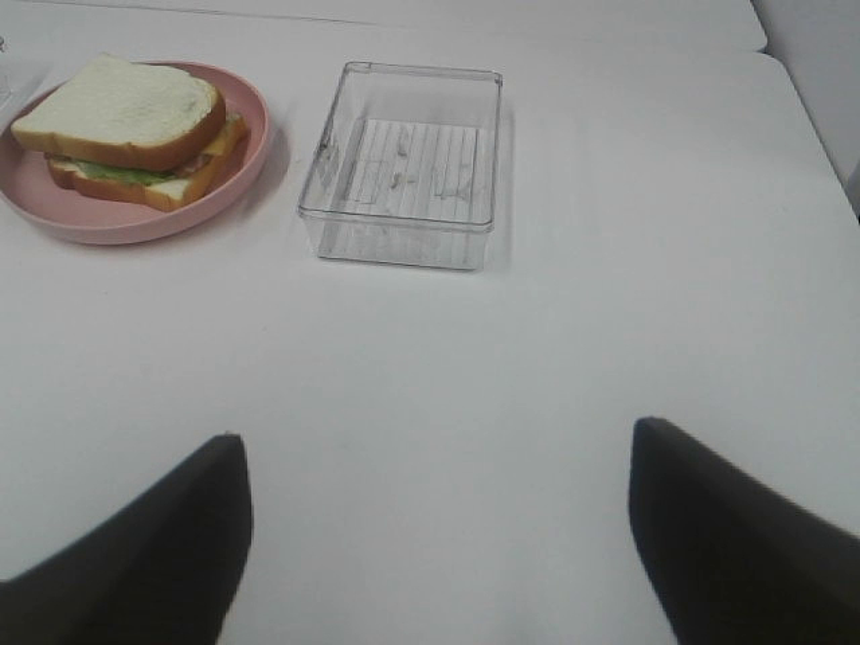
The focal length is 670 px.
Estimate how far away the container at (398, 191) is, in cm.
53.3
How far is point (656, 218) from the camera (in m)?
0.517
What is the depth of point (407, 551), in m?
0.348
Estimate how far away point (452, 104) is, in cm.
57.7
